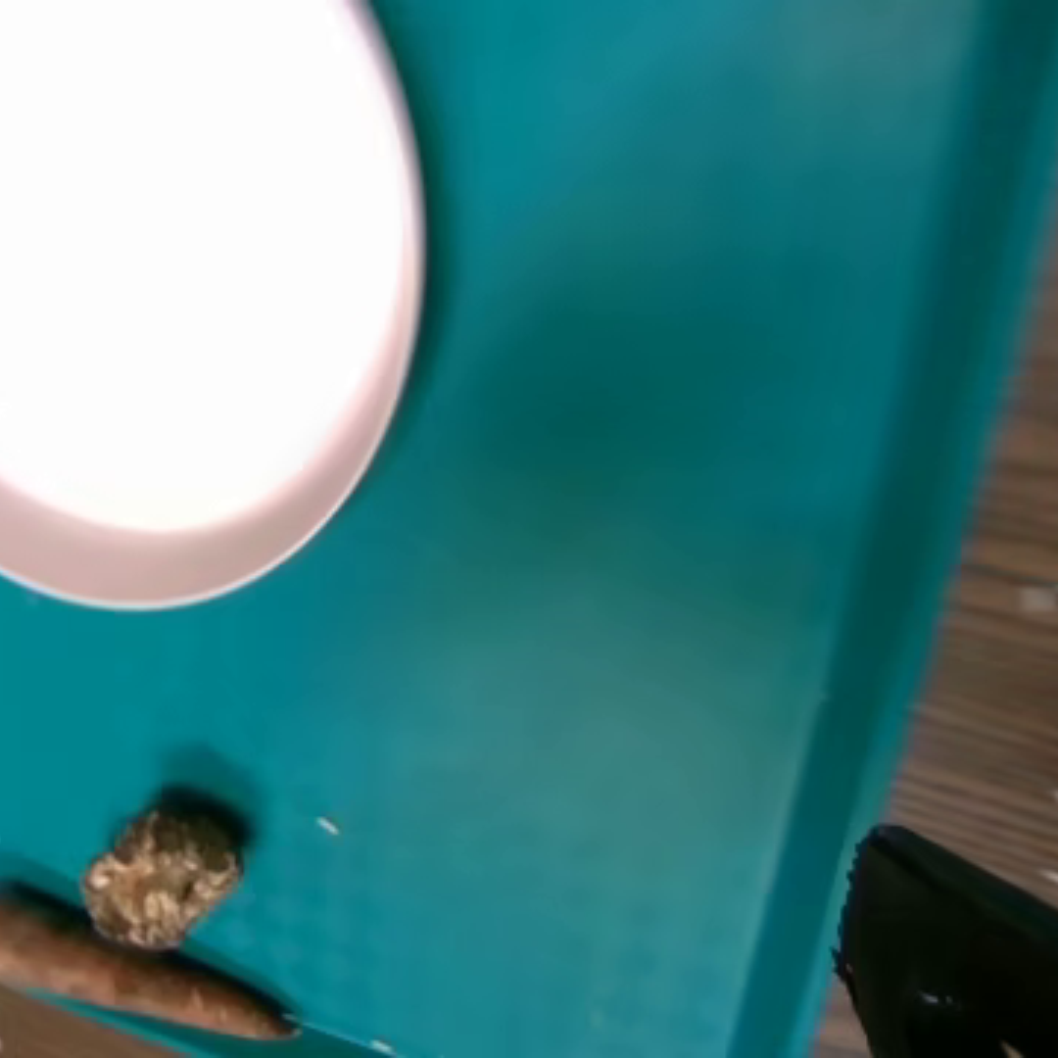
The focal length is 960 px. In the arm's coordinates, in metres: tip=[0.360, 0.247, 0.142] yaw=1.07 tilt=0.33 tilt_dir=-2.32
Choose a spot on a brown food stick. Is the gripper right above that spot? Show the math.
Brown food stick: at (27, 944)
Going straight down, the gripper lands at: (588, 476)
Gap right in the image ≈ -0.174 m
Gap up in the image ≈ -0.181 m
Image right, in the arm's axes = (cos(yaw), sin(yaw)) = (cos(1.07), sin(1.07)) = (0.480, 0.877)
Image up, in the arm's axes = (-sin(yaw), cos(yaw)) = (-0.877, 0.480)
Move = gap right * image right + gap up * image up = -0.174 * (0.480, 0.877) + (-0.181) * (-0.877, 0.480) = (0.075, -0.239) m
Target = tip + move = (0.360, 0.247) + (0.075, -0.239) = (0.435, 0.008) m
Distance to move = sqrt(0.075^2 + (-0.239)^2) = 0.250 m
Lined up (within 0.02 m)? 0.250 >= 0.02, so no
